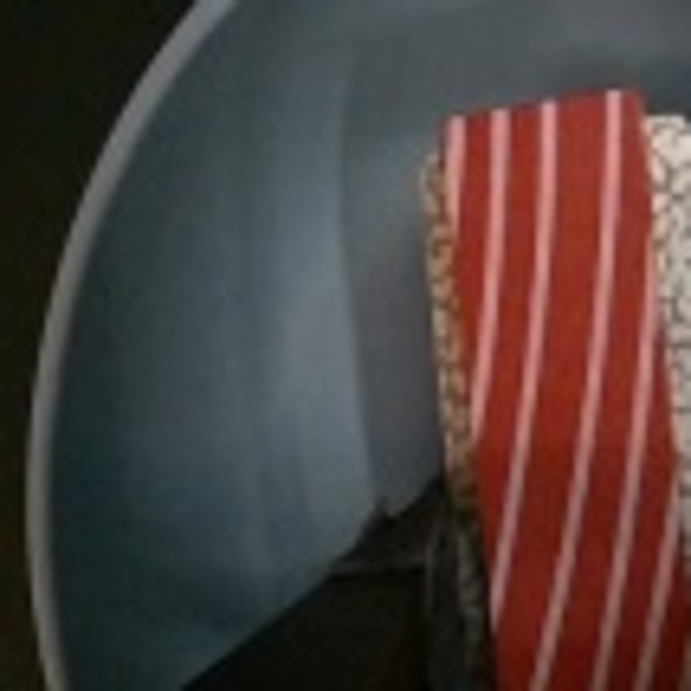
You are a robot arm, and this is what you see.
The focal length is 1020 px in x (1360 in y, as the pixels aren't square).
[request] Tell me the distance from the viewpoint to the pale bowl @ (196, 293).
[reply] 15.7 centimetres, roughly.
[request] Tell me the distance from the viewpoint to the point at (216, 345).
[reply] 16.1 centimetres, roughly.
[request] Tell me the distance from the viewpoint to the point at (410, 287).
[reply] 16.8 centimetres, roughly.
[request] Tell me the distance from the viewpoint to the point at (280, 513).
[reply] 16.7 centimetres, roughly.
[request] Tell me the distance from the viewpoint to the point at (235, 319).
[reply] 16.3 centimetres, roughly.
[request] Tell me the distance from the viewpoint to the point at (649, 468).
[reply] 12.0 centimetres, roughly.
